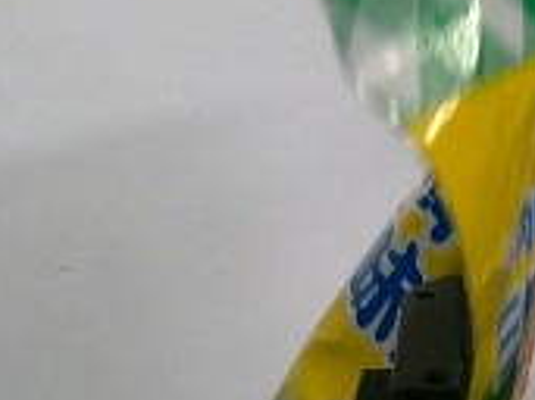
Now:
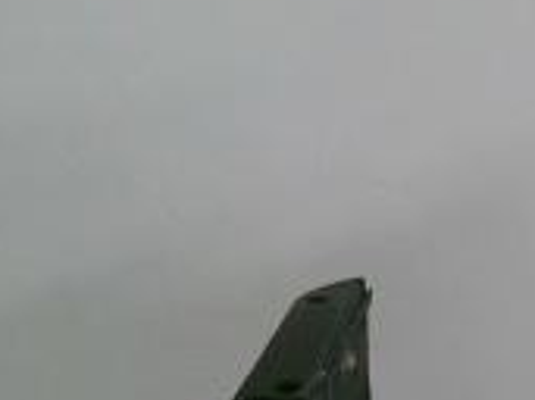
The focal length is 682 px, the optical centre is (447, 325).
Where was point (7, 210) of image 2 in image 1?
out of view
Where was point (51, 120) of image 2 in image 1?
out of view
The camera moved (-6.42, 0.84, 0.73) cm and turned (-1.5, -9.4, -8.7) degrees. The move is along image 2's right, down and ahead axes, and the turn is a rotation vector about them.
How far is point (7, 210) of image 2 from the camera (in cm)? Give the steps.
In image 1: out of view, so can't triangulate
Depth by eye: about 18.5 cm
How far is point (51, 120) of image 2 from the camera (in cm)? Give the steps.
In image 1: out of view, so can't triangulate
Depth by eye: about 20.3 cm
